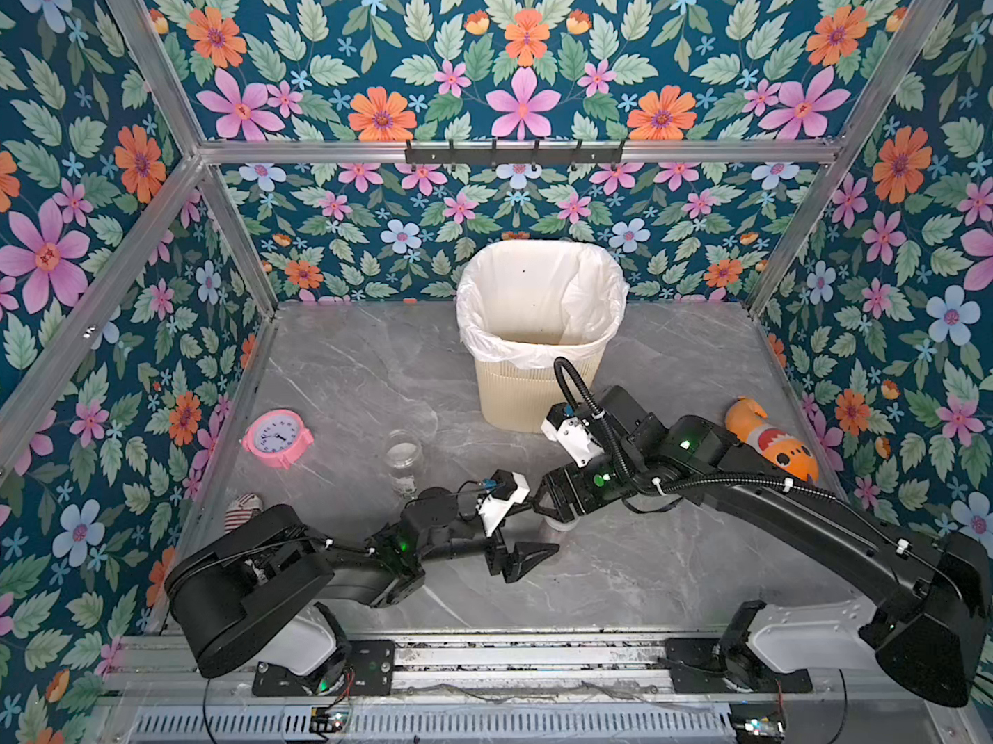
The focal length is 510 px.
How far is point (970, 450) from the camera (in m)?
0.73
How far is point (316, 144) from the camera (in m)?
0.94
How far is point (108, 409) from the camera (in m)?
0.77
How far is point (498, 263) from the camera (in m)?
0.92
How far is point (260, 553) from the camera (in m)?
0.50
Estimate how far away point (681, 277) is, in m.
1.21
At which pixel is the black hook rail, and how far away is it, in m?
(450, 154), 0.934 m
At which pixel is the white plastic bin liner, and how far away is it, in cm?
(537, 304), 98.4 cm
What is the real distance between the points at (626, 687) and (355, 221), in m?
0.97
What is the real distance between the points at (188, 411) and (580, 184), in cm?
87.8
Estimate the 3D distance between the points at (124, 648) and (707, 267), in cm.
131.2
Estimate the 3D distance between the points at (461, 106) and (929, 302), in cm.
82.1
